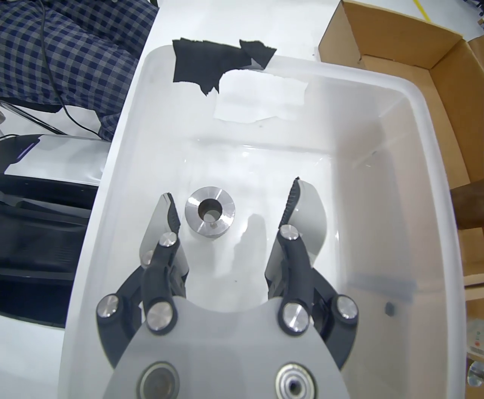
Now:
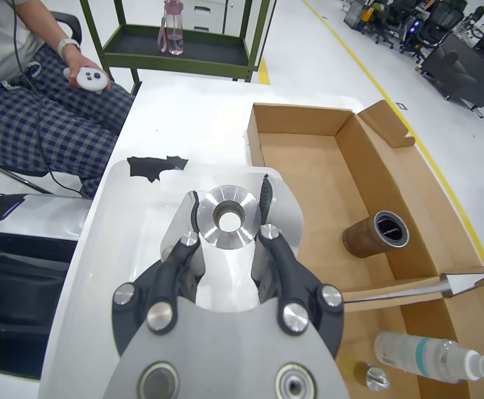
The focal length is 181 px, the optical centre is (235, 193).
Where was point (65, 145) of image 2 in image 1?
[76, 67]
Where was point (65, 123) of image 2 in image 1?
[75, 39]
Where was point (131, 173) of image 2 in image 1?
[176, 77]
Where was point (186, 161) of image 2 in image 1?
[272, 51]
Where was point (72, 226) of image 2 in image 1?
[93, 170]
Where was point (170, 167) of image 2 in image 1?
[242, 65]
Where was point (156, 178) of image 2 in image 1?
[214, 87]
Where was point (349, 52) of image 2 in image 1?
out of view
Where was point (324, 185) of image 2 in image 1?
hidden
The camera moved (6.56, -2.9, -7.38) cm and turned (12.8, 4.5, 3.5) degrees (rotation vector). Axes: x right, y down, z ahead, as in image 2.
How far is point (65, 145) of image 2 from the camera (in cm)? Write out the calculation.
In image 1: (76, 67)
Lens distortion: too large to triangulate
Depth ≈ 39.3 cm
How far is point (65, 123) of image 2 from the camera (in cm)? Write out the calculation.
In image 1: (75, 39)
Lens distortion: too large to triangulate
Depth ≈ 39.8 cm
